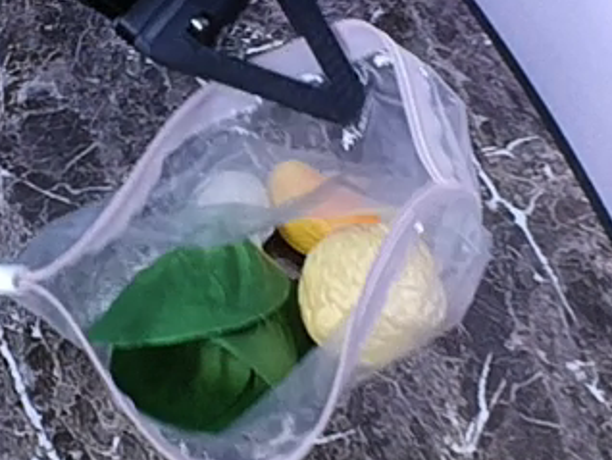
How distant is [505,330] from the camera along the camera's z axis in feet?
1.621

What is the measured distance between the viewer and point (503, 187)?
22.24 inches

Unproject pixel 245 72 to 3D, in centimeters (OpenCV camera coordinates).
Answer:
(-2.1, -5.6, 22.8)

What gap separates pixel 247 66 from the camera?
0.747 ft

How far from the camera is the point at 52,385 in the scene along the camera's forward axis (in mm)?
402

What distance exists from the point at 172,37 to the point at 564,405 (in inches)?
16.04

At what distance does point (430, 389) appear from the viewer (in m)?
0.458

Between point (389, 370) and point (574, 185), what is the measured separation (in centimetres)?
26.7

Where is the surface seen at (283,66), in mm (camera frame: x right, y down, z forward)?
(-7, -60, 237)

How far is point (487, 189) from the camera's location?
1.837 ft

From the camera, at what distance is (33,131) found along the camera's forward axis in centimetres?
49.8

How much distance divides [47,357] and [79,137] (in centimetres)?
18.7

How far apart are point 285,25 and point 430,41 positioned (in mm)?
149

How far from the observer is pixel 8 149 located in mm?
485

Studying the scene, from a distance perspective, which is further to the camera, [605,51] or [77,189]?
[605,51]

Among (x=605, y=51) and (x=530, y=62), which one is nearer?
(x=605, y=51)

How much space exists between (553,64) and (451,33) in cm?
11.1

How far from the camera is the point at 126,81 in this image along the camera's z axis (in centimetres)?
54.3

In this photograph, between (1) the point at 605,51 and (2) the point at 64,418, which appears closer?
(2) the point at 64,418

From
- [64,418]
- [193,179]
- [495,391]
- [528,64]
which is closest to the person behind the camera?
[193,179]

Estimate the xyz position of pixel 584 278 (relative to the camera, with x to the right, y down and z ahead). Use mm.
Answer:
(239, 42, 534)

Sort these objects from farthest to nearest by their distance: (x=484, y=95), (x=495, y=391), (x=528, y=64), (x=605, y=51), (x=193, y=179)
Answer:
(x=528, y=64)
(x=484, y=95)
(x=605, y=51)
(x=495, y=391)
(x=193, y=179)

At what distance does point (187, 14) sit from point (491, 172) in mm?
413
